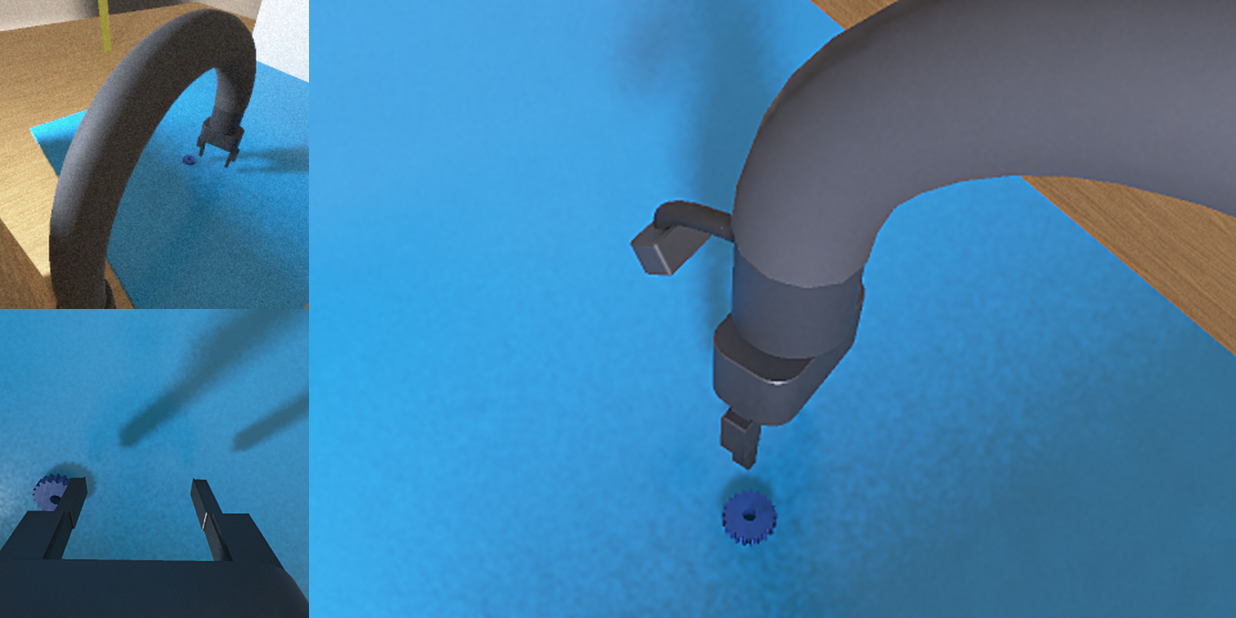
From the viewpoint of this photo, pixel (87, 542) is 17.9 cm away.
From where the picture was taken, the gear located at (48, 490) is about 13.9 cm away.
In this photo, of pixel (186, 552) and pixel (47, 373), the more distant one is pixel (186, 552).
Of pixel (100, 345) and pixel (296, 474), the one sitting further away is pixel (296, 474).
